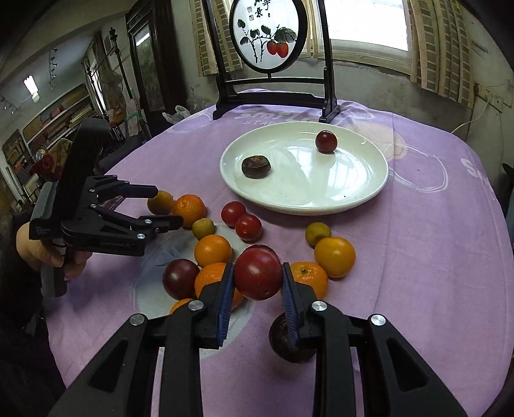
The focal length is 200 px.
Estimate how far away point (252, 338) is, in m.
0.151
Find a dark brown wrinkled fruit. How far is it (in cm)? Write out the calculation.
Location: (256, 167)
Opposite edges: (241, 167), (270, 167)
Size in pixels = 270 - 241 = 29 px
Real size ≈ 4.2 cm
Depth = focal length · real size / size in pixels = 200 · 4.2 / 29 = 29.0 cm
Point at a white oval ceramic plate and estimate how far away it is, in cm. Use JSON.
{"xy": [305, 181], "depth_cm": 27.3}
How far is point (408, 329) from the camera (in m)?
0.119
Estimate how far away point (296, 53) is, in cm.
32.4
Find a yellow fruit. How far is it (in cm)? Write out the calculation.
Location: (316, 230)
Opposite edges: (306, 239), (327, 225)
Size in pixels = √((327 - 306)² + (239 - 225)²) = 25 px
Real size ≈ 2.6 cm
Depth = focal length · real size / size in pixels = 200 · 2.6 / 25 = 20.8 cm
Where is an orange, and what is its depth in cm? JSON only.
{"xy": [311, 274], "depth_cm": 15.3}
